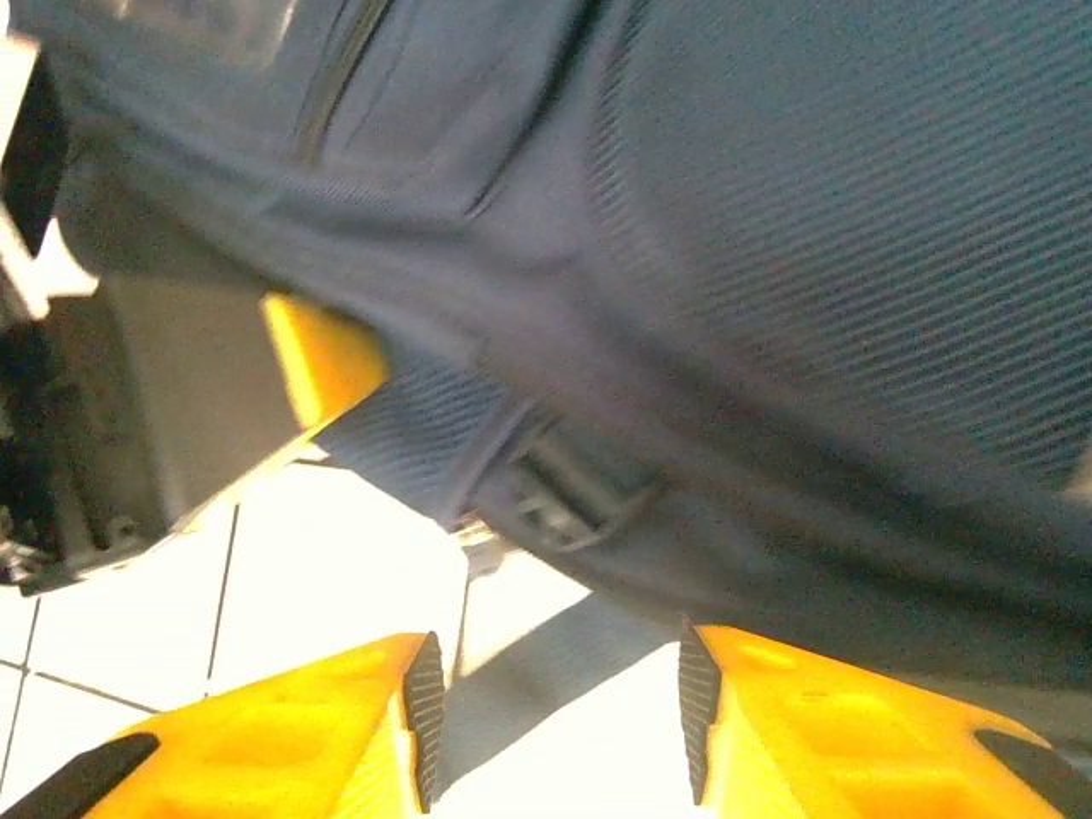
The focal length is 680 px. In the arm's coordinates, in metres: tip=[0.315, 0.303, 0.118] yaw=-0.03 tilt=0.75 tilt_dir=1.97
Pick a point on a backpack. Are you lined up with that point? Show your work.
Backpack: at (722, 282)
Where the gripper would land if lowered vertically: (653, 627)
Error right in the image ≈ 0.023 m
Error up in the image ≈ 0.062 m
Image right, in the arm's axes = (cos(yaw), sin(yaw)) = (cos(-0.03), sin(-0.03)) = (1.000, -0.030)
Image up, in the arm's axes = (-sin(yaw), cos(yaw)) = (0.030, 1.000)
Move = error right × image right + error up × image up = 0.023 × (1.000, -0.030) + 0.062 × (0.030, 1.000) = (0.025, 0.061) m
Target = tip + move = (0.315, 0.303) + (0.025, 0.061) = (0.340, 0.364) m
Length of the move = √(0.025² + 0.061²) = 0.066 m
Lined up (within 0.02 m)? 0.066 ≥ 0.02, so no
